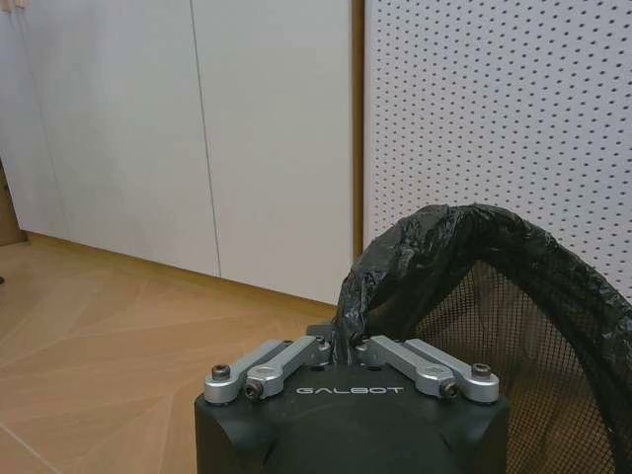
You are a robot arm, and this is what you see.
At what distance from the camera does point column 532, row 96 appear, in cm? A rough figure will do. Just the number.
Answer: 59
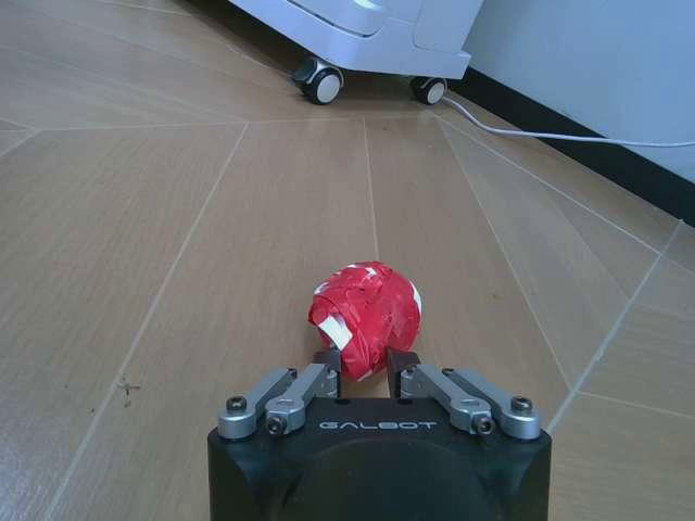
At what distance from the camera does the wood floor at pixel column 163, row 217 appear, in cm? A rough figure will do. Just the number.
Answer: 30
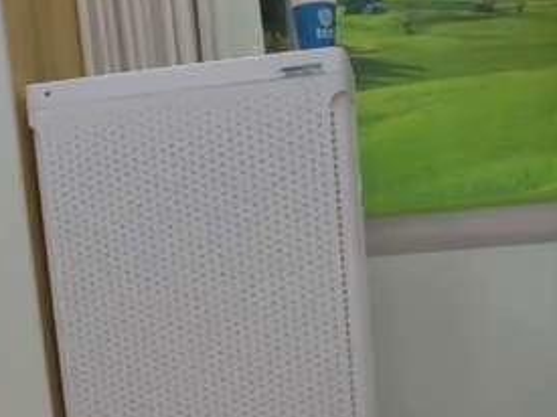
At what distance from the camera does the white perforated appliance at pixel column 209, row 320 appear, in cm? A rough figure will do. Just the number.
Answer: 137
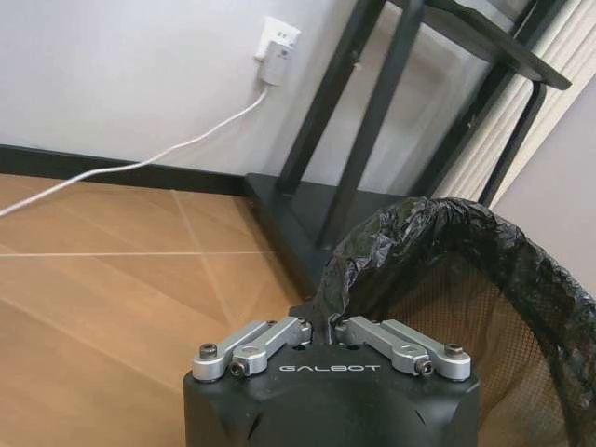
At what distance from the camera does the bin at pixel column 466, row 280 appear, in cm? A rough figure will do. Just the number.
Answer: 27
